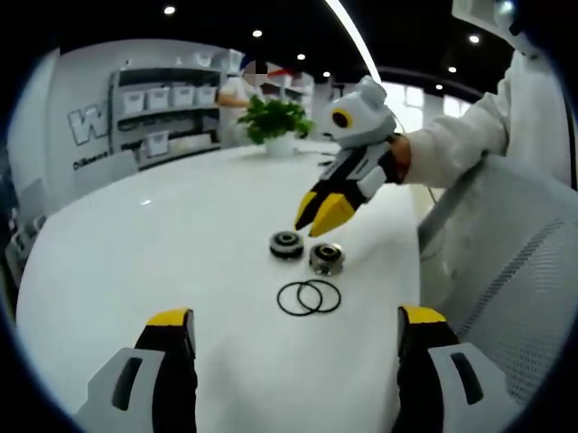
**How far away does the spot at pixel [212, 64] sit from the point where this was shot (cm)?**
183.5 cm or so.

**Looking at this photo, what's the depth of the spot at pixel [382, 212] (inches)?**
14.2 in or so.

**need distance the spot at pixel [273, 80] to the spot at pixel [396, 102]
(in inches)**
Around 122.4 in.

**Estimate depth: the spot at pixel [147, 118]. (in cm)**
154.7 cm.

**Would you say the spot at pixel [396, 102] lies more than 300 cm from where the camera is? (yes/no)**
Yes.

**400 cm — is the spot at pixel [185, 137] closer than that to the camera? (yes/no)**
Yes.

